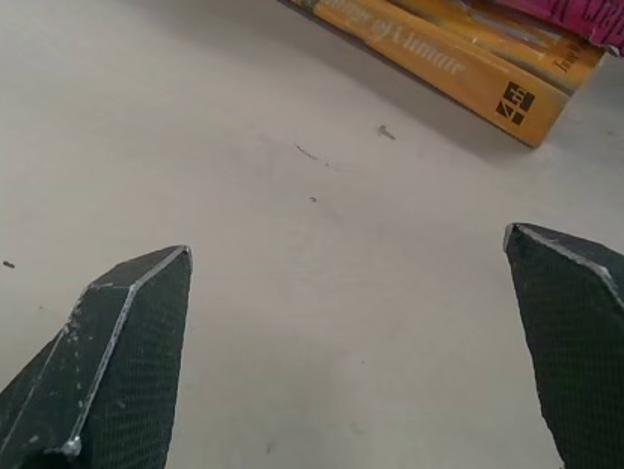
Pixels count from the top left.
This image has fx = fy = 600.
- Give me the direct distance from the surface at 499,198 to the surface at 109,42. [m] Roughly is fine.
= 0.16
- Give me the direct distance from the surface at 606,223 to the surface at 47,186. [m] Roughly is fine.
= 0.20
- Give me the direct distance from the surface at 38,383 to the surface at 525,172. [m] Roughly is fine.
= 0.22
